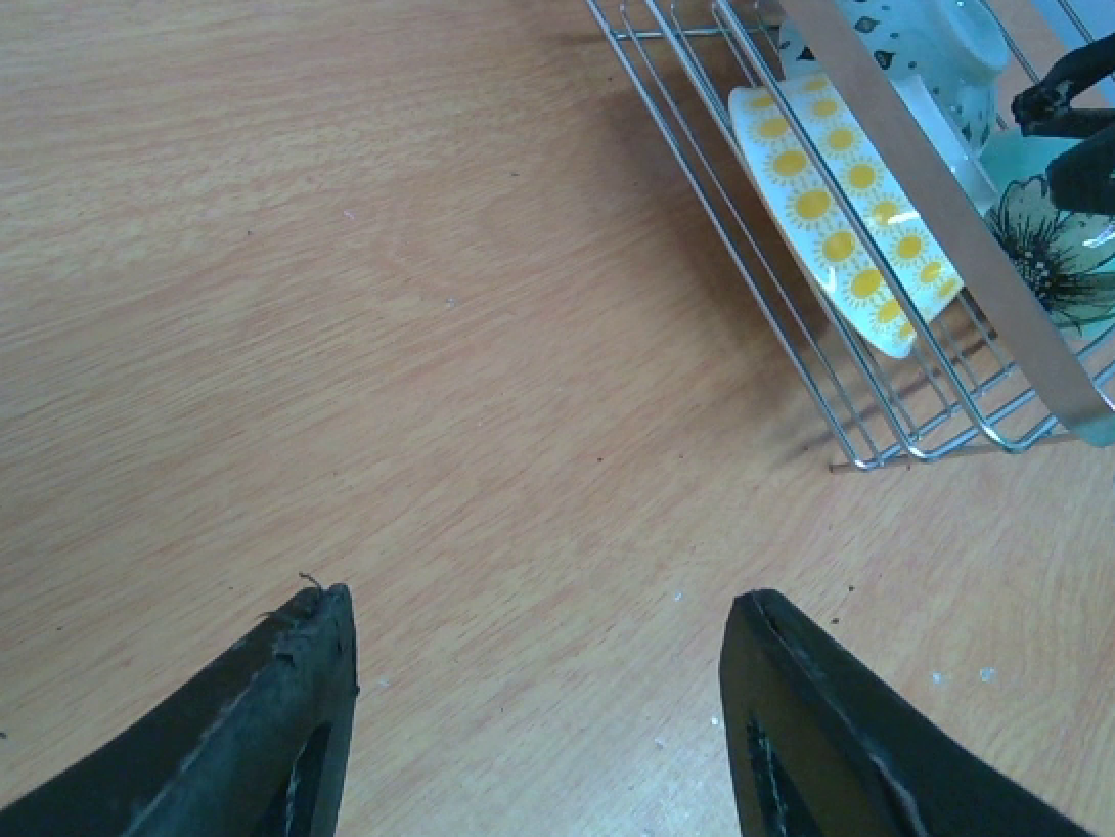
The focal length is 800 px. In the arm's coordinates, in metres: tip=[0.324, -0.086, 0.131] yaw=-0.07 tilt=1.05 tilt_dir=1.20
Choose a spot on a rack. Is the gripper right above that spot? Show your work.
Rack: at (1042, 387)
Going straight down, the gripper lands at: (301, 716)
Error right in the picture ≈ 0.173 m
Error up in the picture ≈ 0.087 m
Picture right, in the arm's axes = (cos(yaw), sin(yaw)) = (cos(-0.07), sin(-0.07)) = (0.998, -0.070)
Picture up, in the arm's axes = (-sin(yaw), cos(yaw)) = (0.070, 0.998)
Move = error right · picture right + error up · picture up = 0.173 · (0.998, -0.070) + 0.087 · (0.070, 0.998) = (0.179, 0.075) m
Target = tip + move = (0.324, -0.086) + (0.179, 0.075) = (0.503, -0.011) m
Distance to move = √(0.179² + 0.075²) = 0.194 m
Lined up (within 0.02 m)? 0.194 ≥ 0.02, so no
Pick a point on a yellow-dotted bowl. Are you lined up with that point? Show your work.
Yellow-dotted bowl: at (807, 211)
Going straight down, the gripper lands at: (301, 716)
Error right in the picture ≈ 0.126 m
Error up in the picture ≈ 0.155 m
Picture right, in the arm's axes = (cos(yaw), sin(yaw)) = (cos(-0.07), sin(-0.07)) = (0.998, -0.070)
Picture up, in the arm's axes = (-sin(yaw), cos(yaw)) = (0.070, 0.998)
Move = error right · picture right + error up · picture up = 0.126 · (0.998, -0.070) + 0.155 · (0.070, 0.998) = (0.137, 0.146) m
Target = tip + move = (0.324, -0.086) + (0.137, 0.146) = (0.461, 0.060) m
Distance to move = √(0.137² + 0.146²) = 0.200 m
Lined up (within 0.02 m)? 0.200 ≥ 0.02, so no
